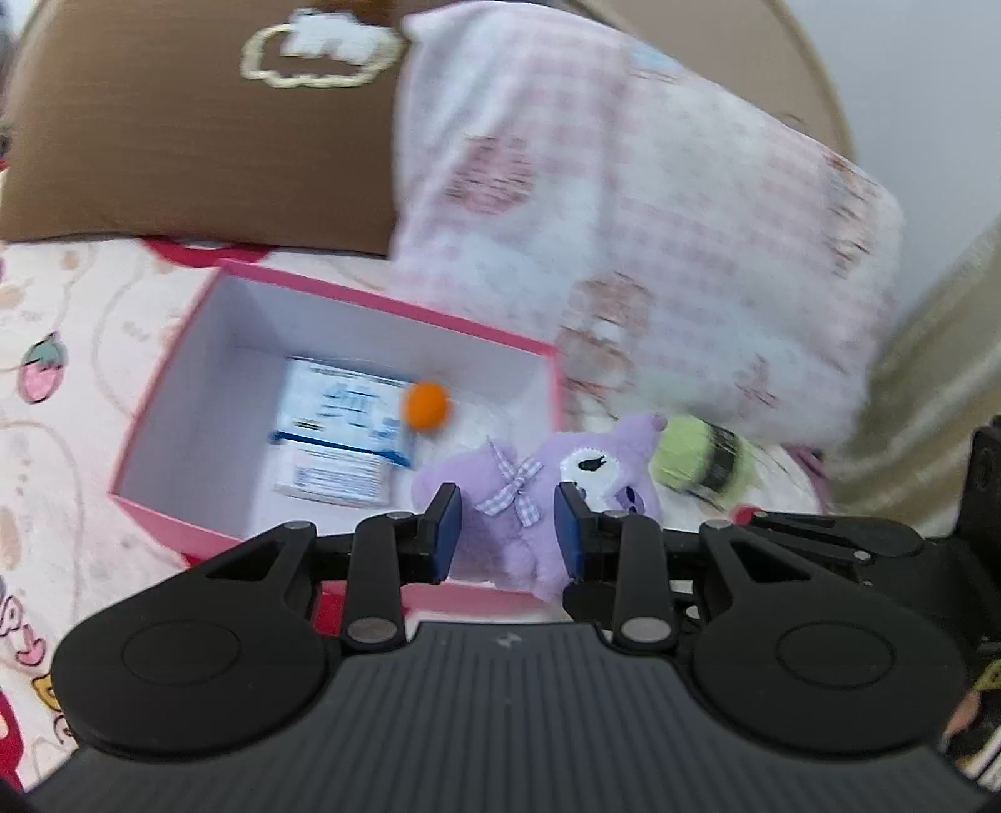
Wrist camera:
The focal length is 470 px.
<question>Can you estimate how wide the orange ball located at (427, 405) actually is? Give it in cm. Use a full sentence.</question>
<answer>To grasp the orange ball located at (427, 405), the gripper must open about 4.1cm.</answer>
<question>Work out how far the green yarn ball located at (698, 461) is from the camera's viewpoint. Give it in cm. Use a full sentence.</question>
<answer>Seen from the camera, the green yarn ball located at (698, 461) lies at a depth of 43.4cm.</answer>
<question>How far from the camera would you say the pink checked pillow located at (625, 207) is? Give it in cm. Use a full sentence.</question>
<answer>The pink checked pillow located at (625, 207) has a depth from the camera of 40.3cm.</answer>
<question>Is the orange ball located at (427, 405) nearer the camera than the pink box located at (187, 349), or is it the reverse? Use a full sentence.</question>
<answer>Looking at the orange ball located at (427, 405) and the pink box located at (187, 349), the camera sits closer to the pink box.</answer>
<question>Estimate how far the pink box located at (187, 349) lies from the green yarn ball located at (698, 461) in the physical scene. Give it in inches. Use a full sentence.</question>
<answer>The actual distance between the green yarn ball located at (698, 461) and the pink box located at (187, 349) is close to 18.1in.</answer>
